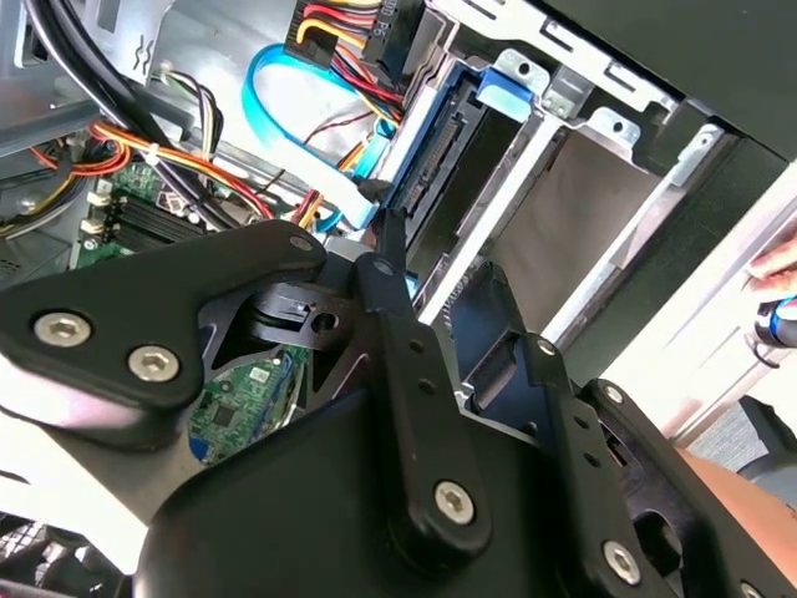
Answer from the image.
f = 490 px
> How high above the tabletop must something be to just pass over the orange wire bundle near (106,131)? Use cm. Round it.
10
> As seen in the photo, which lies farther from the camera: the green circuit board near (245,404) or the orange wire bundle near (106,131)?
green circuit board
